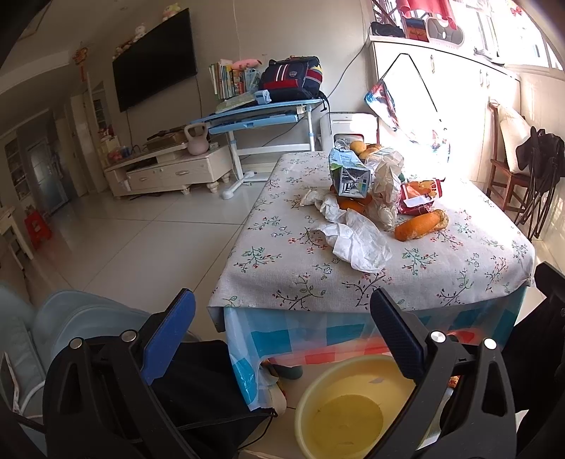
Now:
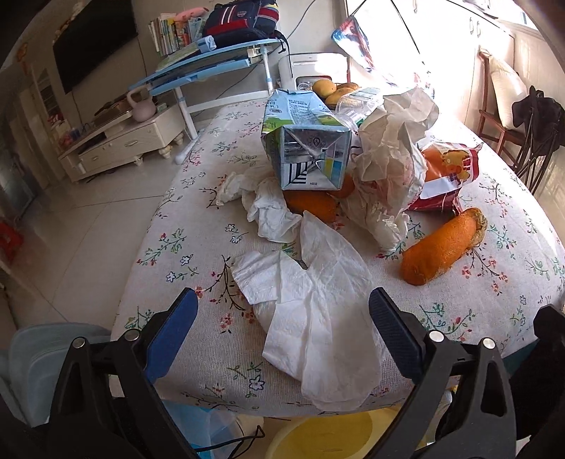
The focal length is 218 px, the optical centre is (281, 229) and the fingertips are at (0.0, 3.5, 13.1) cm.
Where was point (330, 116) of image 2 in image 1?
[361, 165]
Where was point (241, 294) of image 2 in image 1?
[318, 239]
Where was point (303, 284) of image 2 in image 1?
[349, 231]
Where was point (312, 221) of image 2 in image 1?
[351, 211]
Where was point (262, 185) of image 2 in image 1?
[327, 196]
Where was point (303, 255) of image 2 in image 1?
[347, 225]
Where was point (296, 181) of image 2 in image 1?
[345, 191]
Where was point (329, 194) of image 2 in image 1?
[360, 203]
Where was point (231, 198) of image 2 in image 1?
[308, 202]
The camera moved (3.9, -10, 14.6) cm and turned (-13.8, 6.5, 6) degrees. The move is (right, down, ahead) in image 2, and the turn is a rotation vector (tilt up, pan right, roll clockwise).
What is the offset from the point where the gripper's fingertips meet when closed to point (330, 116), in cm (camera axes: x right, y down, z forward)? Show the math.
In image 1: (361, 165)
Lens distortion: large, but it has little effect on this depth
Without the rotation = (361, 165) rotated by (13.8, -6.5, -6) degrees = (331, 98)
Shift in y = 98 − 116 = -18 px
Pixels from centre = 98 − 229 = -131 px
Depth = (focal length × move down − pixels from centre × move ahead) / shift = (218 × (-10) − (-131) × 14.6) / (-18) = (-2180 − (-1912.6)) / (-18) = -267.4 / (-18) = 14.9 cm
Right of the camera ≈ 3.8 cm
Down from the camera ≈ -8.7 cm
From the fingertips = (right, down, depth) − fingertips = (3.8, -8.7, 14.9) − (0.0, 3.5, 13.1) = (3.8, -12.2, 1.8) cm
Would the fingertips close on that exact spot? no
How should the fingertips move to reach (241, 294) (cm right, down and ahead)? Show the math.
In image 1: (318, 239)
Lens distortion: small
Without the rotation = (318, 239) rotated by (13.8, -6.5, -6) degrees = (291, 184)
Shift in y = 184 − 294 = -110 px
Pixels from centre = 184 − 229 = -45 px
Depth = (focal length × move down − pixels from centre × move ahead) / shift = (218 × (-10) − (-45) × 14.6) / (-110) = (-2180 − (-657)) / (-110) = -1523 / (-110) = 13.8 cm
Right of the camera ≈ -2.6 cm
Down from the camera ≈ 4.3 cm
From the fingertips = (right, down, depth) − fingertips = (-2.6, 4.3, 13.8) − (0.0, 3.5, 13.1) = (-2.6, 0.8, 0.7) cm
Would the fingertips close on that exact spot? maybe
